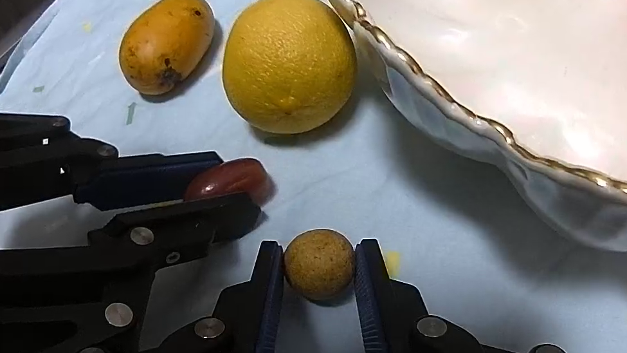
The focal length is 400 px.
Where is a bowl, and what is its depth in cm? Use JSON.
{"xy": [505, 136], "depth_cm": 8.0}
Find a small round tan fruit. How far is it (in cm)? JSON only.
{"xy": [319, 265], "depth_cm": 10.9}
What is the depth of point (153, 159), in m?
0.136
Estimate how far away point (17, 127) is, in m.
0.120
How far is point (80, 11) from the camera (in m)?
0.268
